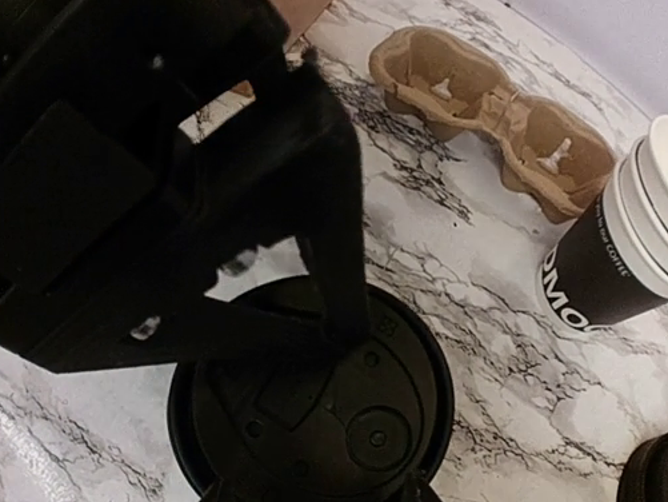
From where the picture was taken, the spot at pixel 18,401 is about 21.0 centimeters away.
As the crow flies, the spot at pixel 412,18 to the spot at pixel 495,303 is 30.8 centimeters.
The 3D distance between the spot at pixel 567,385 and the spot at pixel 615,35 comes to 43.1 centimeters.
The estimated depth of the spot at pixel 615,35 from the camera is 44.5 centimeters.
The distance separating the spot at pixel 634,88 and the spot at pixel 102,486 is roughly 65.0 centimeters.
